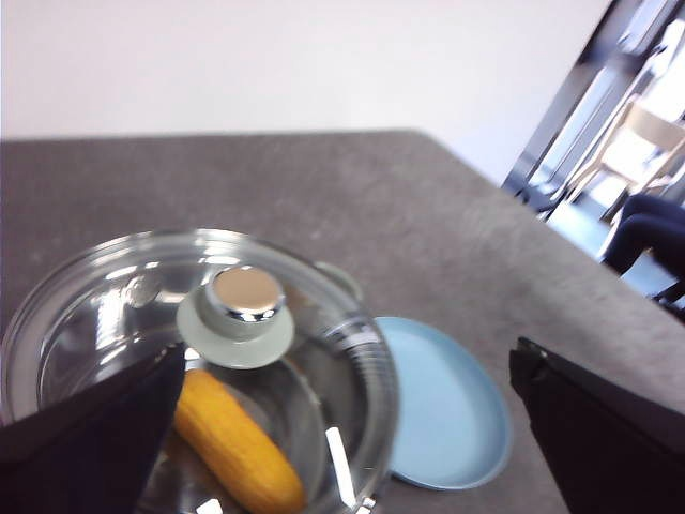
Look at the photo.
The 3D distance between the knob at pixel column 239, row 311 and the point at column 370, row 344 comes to 131 mm.
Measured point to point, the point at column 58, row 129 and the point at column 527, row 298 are 717 mm apart.
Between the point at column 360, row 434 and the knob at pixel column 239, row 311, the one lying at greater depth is the point at column 360, row 434.
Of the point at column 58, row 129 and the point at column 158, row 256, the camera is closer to the point at column 158, row 256.
